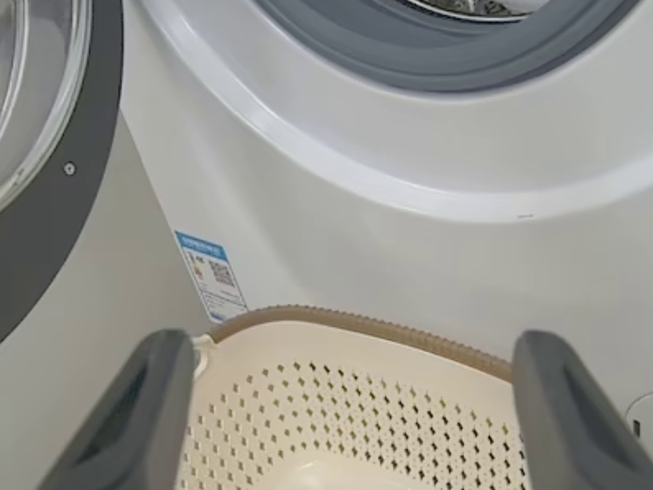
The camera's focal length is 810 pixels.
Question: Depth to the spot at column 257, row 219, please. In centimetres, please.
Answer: Its depth is about 61.6 centimetres.

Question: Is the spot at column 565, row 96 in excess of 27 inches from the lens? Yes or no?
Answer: No

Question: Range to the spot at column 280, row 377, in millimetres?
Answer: That's 602 millimetres.

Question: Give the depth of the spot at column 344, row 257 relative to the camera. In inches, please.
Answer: Looks like 22.7 inches.

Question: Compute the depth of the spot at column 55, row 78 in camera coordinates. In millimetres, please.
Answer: Close to 490 millimetres.

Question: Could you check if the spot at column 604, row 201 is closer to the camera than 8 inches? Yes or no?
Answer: No

